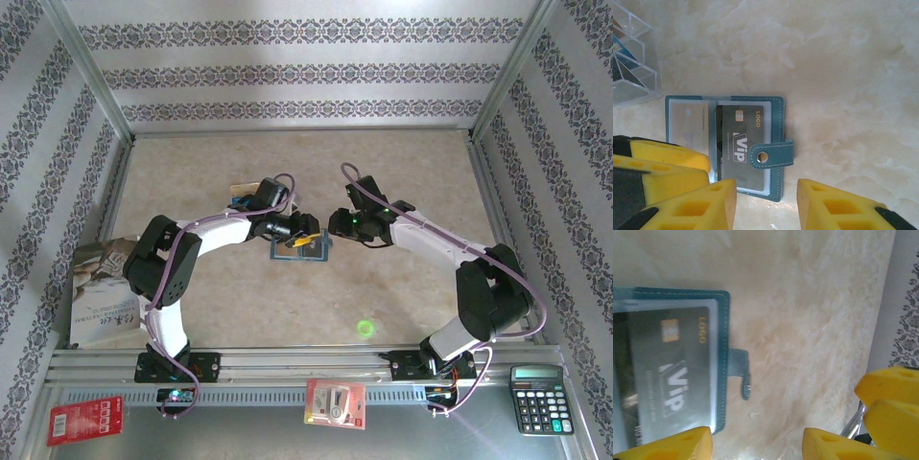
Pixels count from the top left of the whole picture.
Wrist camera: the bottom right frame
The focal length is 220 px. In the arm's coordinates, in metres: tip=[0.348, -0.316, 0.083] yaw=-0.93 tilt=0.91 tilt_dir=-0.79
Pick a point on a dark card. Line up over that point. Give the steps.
Dark card: at (665, 367)
Where the gripper would land: (683, 397)
Gap right in the picture ≈ -0.008 m
Gap up in the picture ≈ 0.022 m
Picture right, in the arm's axes = (cos(yaw), sin(yaw)) = (cos(-0.93), sin(-0.93)) = (0.598, -0.802)
Picture up, in the arm's axes = (-sin(yaw), cos(yaw)) = (0.802, 0.598)
Move = gap right · picture right + gap up · picture up = -0.008 · (0.598, -0.802) + 0.022 · (0.802, 0.598) = (0.013, 0.020) m
Target = tip + move = (0.348, -0.316) + (0.013, 0.020) = (0.361, -0.296) m
Length of the move = √(0.013² + 0.020²) = 0.024 m
Lined up already (within 0.02 m)? 0.024 ≥ 0.02, so no
